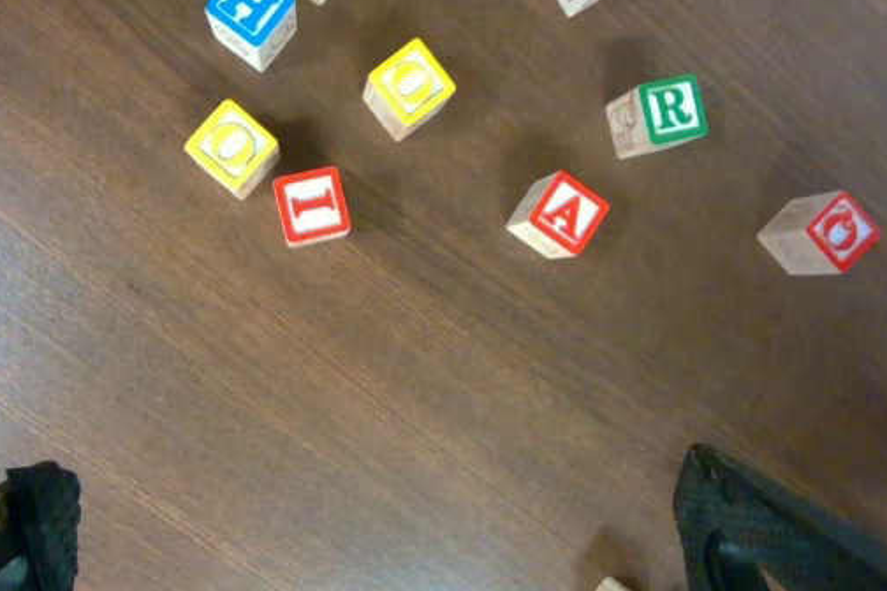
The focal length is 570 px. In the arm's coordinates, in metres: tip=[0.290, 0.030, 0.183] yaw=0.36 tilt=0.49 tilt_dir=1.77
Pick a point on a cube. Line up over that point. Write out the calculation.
Cube: at (407, 92)
Where the gripper would land: (325, 364)
Error right in the image: about 0.034 m
Error up in the image: about 0.128 m
Image right, in the arm's axes = (cos(yaw), sin(yaw)) = (cos(0.36), sin(0.36)) = (0.936, 0.352)
Image up, in the arm's axes = (-sin(yaw), cos(yaw)) = (-0.352, 0.936)
Move = error right * image right + error up * image up = 0.034 * (0.936, 0.352) + 0.128 * (-0.352, 0.936) = (-0.013, 0.132) m
Target = tip + move = (0.290, 0.030) + (-0.013, 0.132) = (0.277, 0.162) m
Distance to move = sqrt((-0.013)^2 + 0.132^2) = 0.133 m
Lined up already (within 0.02 m)? 0.133 >= 0.02, so no
